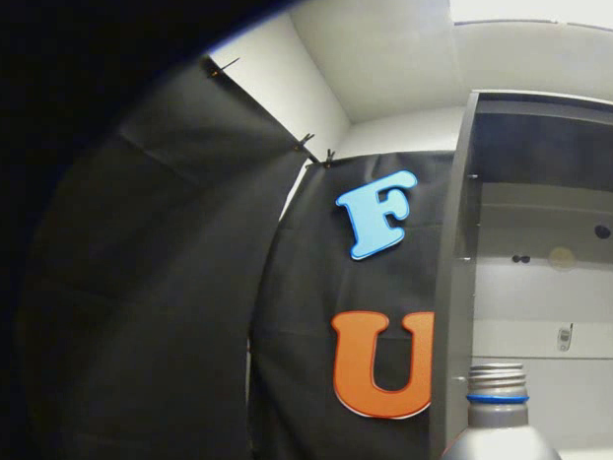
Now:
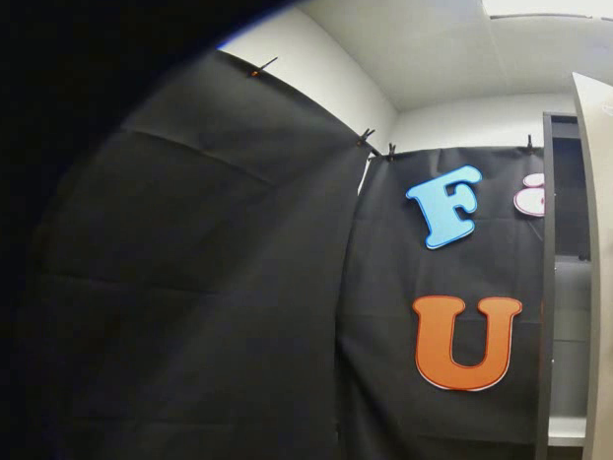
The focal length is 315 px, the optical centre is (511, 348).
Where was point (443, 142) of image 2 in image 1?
[385, 148]
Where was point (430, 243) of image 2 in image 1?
[355, 254]
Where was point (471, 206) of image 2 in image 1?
[403, 212]
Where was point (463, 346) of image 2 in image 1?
[386, 368]
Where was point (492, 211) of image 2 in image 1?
[425, 218]
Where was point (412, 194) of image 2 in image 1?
[342, 201]
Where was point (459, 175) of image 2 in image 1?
[394, 180]
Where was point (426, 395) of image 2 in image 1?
[345, 423]
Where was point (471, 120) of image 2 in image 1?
[418, 129]
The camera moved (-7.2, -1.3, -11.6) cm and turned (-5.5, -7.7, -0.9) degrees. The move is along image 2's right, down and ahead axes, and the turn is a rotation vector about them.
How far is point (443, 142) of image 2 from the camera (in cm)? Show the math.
Match in image 1: (385, 148)
Lens distortion: too large to triangulate
Depth by eye ~ 104.7 cm
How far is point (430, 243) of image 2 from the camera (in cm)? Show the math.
Match in image 1: (355, 254)
Lens distortion: too large to triangulate
Depth by eye ~ 88.6 cm
